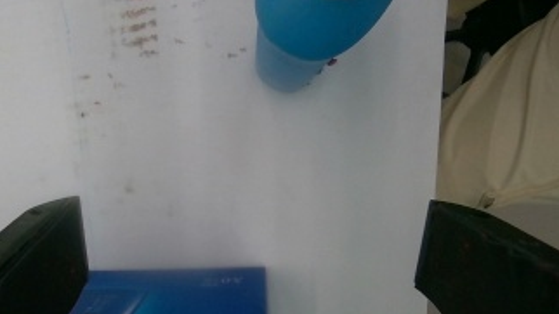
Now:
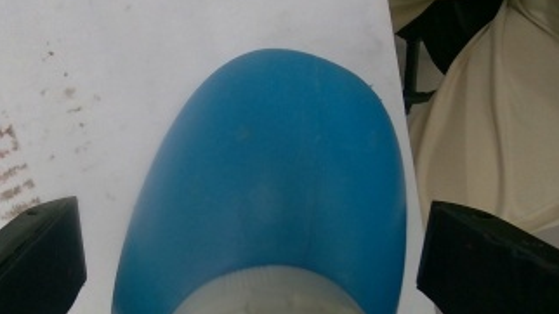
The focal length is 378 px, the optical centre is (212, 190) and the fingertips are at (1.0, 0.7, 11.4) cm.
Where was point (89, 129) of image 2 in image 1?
out of view
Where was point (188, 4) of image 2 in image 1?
out of view
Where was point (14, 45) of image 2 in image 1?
out of view
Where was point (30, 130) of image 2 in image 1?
out of view
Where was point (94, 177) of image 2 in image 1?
[200, 28]
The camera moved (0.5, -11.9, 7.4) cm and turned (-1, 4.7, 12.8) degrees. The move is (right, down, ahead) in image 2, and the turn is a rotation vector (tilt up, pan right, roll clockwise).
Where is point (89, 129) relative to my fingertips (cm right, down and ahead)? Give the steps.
Same point in image 1: out of view, so can't triangulate
Depth by eye ≈ 21.8 cm
Right of the camera = (x − centre x) × depth ÷ focal length = (89 − 212) × 21.8 ÷ 378 = -7.1 cm
Down from the camera = (y − centre y) × depth ÷ focal length = (129 − 190) × 21.8 ÷ 378 = -3.5 cm
Offset = (right, down, depth) − fingertips = (-7.1, -3.5, 21.8) − (1.0, 0.7, 11.4) = (-8.1, -4.2, 10.4) cm
If I closed now, would that point be between the fingertips? no
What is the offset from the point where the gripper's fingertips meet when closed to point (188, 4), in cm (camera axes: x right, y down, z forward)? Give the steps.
Same point in image 1: out of view, so can't triangulate
Depth by eye ≈ 21.3 cm
Right of the camera = (x − centre x) × depth ÷ focal length = (188 − 212) × 21.3 ÷ 378 = -1.4 cm
Down from the camera = (y − centre y) × depth ÷ focal length = (4 − 190) × 21.3 ÷ 378 = -10.5 cm
Offset = (right, down, depth) − fingertips = (-1.4, -10.5, 21.3) − (1.0, 0.7, 11.4) = (-2.4, -11.2, 9.9) cm
If I closed now, would that point be between the fingertips? no
